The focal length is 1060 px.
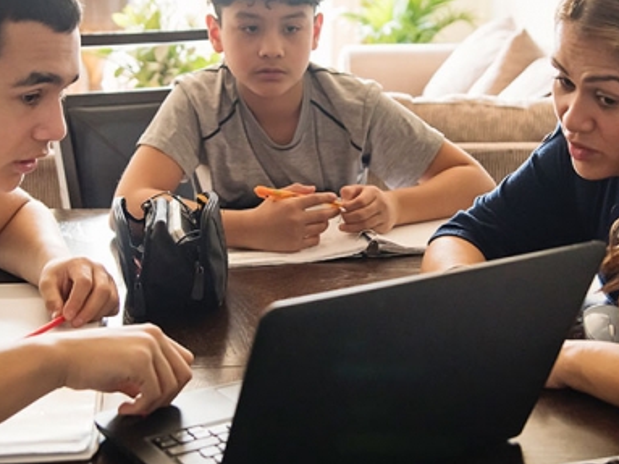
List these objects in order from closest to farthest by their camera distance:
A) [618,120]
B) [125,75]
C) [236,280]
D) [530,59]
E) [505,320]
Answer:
1. [505,320]
2. [618,120]
3. [236,280]
4. [530,59]
5. [125,75]

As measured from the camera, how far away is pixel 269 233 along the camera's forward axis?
5.21 ft

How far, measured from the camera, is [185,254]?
129 cm

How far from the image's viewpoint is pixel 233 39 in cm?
188

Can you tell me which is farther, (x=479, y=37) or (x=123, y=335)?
(x=479, y=37)

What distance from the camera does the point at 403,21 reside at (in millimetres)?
5222

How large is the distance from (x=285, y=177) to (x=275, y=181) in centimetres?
2

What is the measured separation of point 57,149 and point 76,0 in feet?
3.51

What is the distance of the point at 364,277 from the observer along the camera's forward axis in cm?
147

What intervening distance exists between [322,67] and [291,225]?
56 cm

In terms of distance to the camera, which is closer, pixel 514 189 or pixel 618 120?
pixel 618 120

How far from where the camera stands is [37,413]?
0.97 meters

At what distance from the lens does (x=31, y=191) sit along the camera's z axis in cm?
250

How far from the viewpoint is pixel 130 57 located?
16.5 feet

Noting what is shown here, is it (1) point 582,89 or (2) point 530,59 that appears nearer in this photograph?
(1) point 582,89

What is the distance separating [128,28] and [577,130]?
468 cm

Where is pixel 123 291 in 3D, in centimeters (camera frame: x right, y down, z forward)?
(-24, 8, 140)

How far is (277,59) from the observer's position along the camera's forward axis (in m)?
1.84

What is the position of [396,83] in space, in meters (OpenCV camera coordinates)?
(0.41, -0.70, 4.95)

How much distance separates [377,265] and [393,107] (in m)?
0.53

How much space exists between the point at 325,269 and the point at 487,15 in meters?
4.32

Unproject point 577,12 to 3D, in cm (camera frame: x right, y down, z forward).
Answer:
(30, -24, 116)

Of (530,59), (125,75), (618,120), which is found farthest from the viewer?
(125,75)
